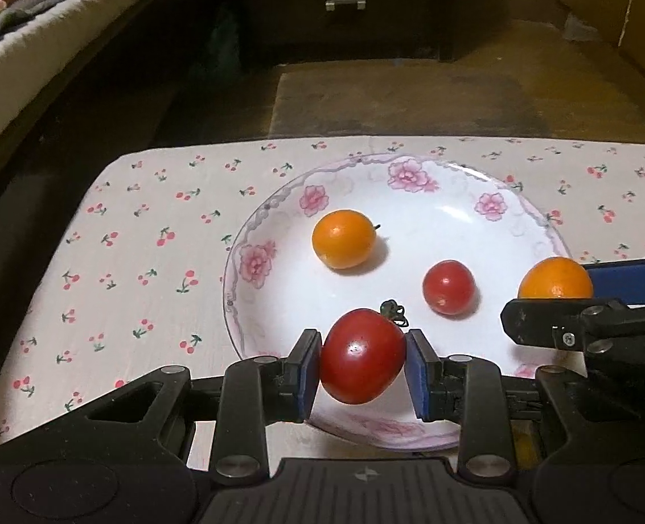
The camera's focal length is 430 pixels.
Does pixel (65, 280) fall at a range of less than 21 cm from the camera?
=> No
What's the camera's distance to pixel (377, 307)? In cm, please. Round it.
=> ~23 cm
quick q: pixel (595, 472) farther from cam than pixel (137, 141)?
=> No
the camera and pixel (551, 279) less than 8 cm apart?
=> No
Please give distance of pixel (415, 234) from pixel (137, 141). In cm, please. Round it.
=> ~40 cm
